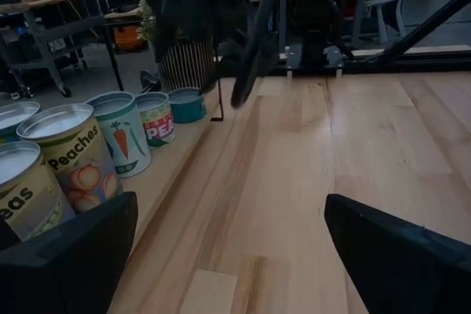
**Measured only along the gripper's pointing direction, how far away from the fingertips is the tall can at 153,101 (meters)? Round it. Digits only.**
0.29

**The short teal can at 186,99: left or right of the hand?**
left

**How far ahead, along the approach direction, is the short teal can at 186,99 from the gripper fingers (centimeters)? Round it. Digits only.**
35

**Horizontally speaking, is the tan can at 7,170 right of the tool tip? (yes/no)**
no

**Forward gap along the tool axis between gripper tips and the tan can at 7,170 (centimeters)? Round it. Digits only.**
8

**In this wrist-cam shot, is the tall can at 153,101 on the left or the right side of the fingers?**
left

